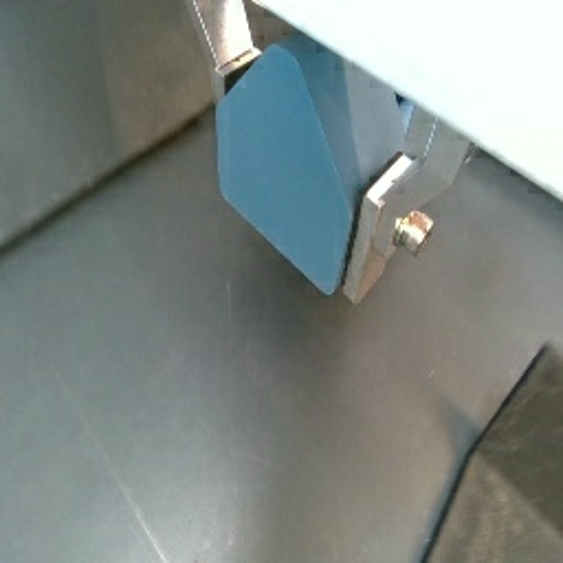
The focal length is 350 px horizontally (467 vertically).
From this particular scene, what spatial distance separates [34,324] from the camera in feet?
0.525

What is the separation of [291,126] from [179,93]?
0.414ft

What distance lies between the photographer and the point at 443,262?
187 mm

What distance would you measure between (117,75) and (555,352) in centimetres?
23.1

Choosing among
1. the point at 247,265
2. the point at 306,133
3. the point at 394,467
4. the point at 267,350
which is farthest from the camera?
the point at 247,265

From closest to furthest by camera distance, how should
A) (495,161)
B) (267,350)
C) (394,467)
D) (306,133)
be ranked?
(306,133) < (394,467) < (267,350) < (495,161)

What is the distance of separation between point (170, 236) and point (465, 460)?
16.1 centimetres

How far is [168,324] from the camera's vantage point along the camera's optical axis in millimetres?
163

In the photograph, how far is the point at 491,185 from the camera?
0.710ft

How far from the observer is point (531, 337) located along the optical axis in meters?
0.168

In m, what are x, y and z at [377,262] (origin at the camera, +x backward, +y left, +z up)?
(-0.131, -0.039, 0.006)

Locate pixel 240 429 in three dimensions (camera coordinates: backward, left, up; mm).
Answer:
(-142, 14, -45)

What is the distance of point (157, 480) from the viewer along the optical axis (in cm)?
13.2

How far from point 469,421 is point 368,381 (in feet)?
0.146

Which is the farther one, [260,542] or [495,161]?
[495,161]

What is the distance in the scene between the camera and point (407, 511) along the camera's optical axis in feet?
0.430

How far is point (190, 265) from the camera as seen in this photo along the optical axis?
17.9 centimetres

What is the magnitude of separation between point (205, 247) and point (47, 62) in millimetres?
108

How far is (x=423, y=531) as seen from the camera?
128 mm

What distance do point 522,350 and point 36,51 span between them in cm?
26.6

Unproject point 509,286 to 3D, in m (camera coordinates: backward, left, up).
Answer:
(-0.181, -0.124, -0.001)

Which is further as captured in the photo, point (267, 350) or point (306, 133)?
point (267, 350)

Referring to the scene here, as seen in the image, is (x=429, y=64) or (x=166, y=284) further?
(x=166, y=284)
